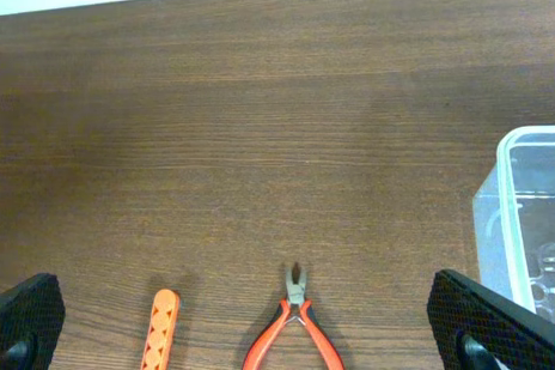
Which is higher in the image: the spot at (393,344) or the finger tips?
the finger tips
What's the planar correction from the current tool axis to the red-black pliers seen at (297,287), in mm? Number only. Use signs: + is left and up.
-40, -167
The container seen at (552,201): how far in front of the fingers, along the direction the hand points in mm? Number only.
196
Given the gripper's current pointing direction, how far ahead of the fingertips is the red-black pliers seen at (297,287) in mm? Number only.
169
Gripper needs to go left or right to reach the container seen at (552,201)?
right
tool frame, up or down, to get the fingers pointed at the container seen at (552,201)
down
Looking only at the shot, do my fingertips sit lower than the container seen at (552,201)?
yes
